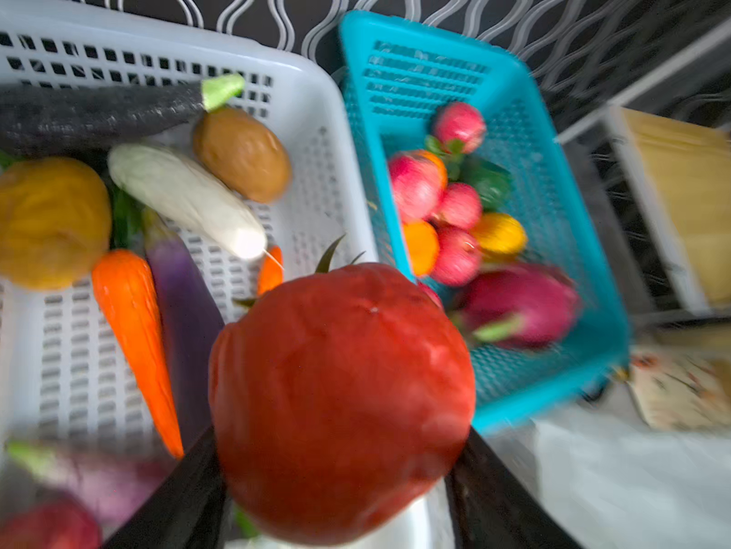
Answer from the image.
Suppose the camera faces due south. Is the purple aubergine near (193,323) on the west or east side of the red tomato near (342,378)?
Answer: East.
Say the carrot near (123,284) is blown leftward. Does it drift toward the edge or the middle of the image?
Answer: The edge.
If the purple aubergine were nudged slightly to the right from the camera's view, would the purple aubergine and the red tomato near (342,378) end up closer together or further apart?
Answer: Closer together.
